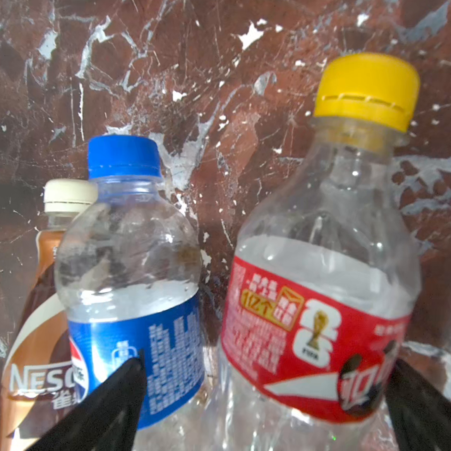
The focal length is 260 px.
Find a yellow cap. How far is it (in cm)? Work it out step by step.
Pixel: (370, 84)
Opposite edges: (321, 80), (417, 97)
Apparent size = sqrt((417 - 321)**2 + (97 - 80)**2) = 97 px
Actual size ~ 2.9 cm
Depth = focal length * actual size / apparent size = 260 * 2.9 / 97 = 7.8 cm
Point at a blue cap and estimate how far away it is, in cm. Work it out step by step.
Pixel: (120, 155)
Opposite edges: (123, 135), (124, 175)
Apparent size = sqrt((124 - 123)**2 + (175 - 135)**2) = 40 px
Actual size ~ 1.6 cm
Depth = focal length * actual size / apparent size = 260 * 1.6 / 40 = 10.4 cm
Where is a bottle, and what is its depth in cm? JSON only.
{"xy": [127, 269], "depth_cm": 9.9}
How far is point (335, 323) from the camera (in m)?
0.068
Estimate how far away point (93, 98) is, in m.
0.172
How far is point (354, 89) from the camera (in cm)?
7.6
